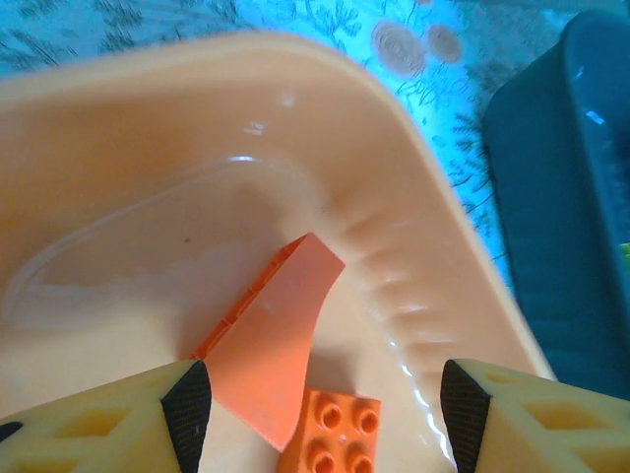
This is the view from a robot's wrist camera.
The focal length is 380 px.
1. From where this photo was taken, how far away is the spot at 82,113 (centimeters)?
9.6
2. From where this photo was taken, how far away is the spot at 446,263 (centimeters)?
14.5
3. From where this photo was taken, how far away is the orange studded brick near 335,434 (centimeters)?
14.0
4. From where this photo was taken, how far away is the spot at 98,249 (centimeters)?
13.7
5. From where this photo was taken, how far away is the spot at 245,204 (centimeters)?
16.4
